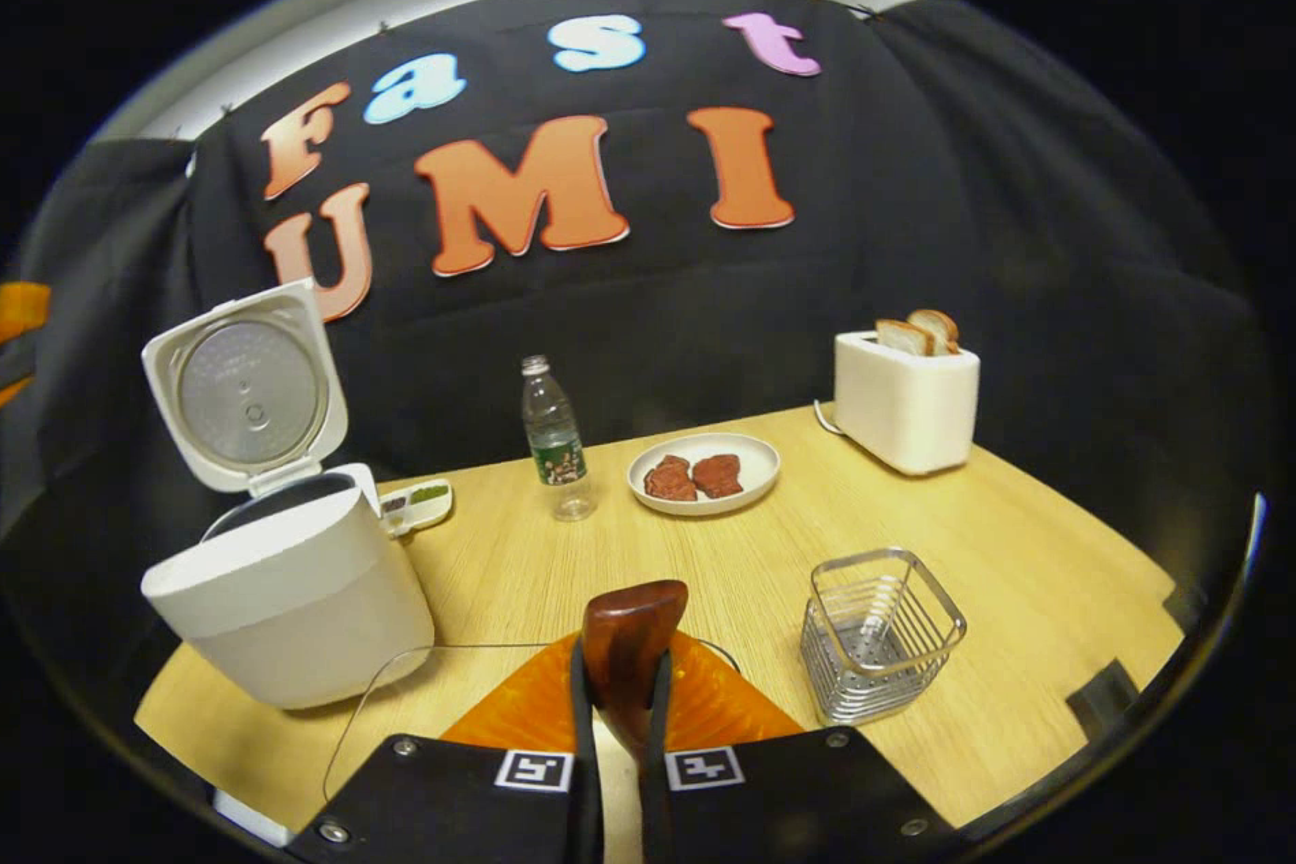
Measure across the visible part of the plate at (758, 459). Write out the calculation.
Actual size ≈ 20.7 cm
Edges: (627, 474), (776, 474)
Size in the image = 776 - 627 = 149 px
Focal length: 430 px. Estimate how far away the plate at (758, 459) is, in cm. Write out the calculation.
Distance = focal length × actual size / size in the image = 430 × 20.7 / 149 = 59.7 cm
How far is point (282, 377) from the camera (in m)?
0.390
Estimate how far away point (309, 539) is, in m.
0.218
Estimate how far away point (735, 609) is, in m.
0.334
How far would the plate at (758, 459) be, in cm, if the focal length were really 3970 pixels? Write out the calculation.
Distance = focal length × actual size / size in the image = 3970 × 20.7 / 149 = 551.5 cm
